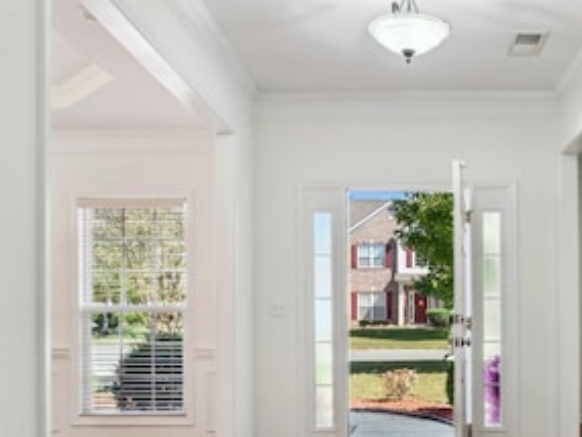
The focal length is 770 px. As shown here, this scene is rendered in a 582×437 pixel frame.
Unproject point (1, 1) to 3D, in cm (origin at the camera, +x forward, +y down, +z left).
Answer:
(244, -60, 79)

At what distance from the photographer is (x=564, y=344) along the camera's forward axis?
5474 mm

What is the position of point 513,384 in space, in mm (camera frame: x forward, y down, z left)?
(5545, 1255, -1677)

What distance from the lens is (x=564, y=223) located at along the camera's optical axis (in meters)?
5.55

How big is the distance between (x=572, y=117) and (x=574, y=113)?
75 mm

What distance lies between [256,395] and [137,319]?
144cm

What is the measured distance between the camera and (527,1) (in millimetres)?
4098

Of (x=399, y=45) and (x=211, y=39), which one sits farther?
(x=211, y=39)

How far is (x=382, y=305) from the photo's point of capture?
503 inches

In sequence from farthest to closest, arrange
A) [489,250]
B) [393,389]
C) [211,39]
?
[393,389] → [489,250] → [211,39]

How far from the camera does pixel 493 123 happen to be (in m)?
5.81

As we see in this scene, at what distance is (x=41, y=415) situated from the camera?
2.51 meters

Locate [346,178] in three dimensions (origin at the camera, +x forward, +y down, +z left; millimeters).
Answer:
(5945, -296, -432)

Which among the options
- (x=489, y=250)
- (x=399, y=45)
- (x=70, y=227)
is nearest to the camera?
(x=399, y=45)

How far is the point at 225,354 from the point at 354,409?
5225mm

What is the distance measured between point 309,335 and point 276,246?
2.38 ft

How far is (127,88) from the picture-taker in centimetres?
584

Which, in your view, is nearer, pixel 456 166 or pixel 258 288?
pixel 456 166

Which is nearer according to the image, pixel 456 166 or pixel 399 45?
pixel 399 45

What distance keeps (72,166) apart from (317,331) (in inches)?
103

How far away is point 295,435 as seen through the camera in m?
5.74

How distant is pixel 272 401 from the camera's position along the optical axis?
579cm

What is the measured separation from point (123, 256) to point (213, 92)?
2.43 meters
